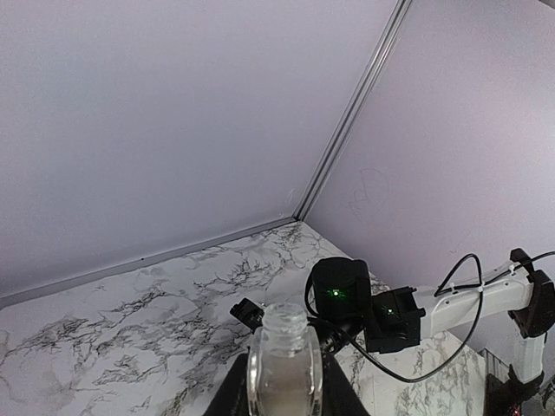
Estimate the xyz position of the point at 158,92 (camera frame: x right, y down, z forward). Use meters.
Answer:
(-0.174, -0.169, 0.359)

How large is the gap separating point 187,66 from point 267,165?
1.093ft

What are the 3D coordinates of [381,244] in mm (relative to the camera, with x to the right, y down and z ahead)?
(289, 92, 821)

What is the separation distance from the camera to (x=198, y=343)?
0.39 m

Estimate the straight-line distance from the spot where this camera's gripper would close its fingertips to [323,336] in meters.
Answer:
0.27

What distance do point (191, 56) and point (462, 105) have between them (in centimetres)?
65.7

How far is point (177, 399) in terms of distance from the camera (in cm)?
30.2

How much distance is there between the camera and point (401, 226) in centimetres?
78.0

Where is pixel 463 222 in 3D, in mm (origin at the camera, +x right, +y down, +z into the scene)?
(479, 23, 678)

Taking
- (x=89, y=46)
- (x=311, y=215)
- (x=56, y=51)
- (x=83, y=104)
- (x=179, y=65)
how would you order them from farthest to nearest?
(x=311, y=215) > (x=179, y=65) > (x=83, y=104) > (x=89, y=46) > (x=56, y=51)

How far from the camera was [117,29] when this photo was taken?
25.9cm

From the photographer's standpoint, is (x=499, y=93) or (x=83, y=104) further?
(x=499, y=93)

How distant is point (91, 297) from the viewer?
1.209ft

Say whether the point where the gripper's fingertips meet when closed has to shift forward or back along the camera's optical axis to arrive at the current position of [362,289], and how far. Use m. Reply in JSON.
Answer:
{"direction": "forward", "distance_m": 0.241}

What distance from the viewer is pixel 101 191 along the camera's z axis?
1.233 ft

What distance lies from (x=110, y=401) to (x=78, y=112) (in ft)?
1.16

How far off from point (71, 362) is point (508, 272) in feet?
1.96

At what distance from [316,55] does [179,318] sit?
568mm

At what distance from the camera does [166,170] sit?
0.46 m

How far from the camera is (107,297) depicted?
15.08 inches

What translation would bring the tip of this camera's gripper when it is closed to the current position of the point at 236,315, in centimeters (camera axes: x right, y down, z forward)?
(-5.1, 5.6, 20.3)

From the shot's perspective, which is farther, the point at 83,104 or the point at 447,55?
the point at 447,55

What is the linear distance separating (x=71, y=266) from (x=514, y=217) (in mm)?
970

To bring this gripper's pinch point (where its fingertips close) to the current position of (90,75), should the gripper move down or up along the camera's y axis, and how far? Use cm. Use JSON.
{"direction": "up", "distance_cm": 21.7}

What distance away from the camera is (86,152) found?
1.058 ft

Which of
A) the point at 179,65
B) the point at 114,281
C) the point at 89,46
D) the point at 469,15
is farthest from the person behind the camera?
the point at 469,15

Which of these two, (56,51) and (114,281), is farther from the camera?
(114,281)
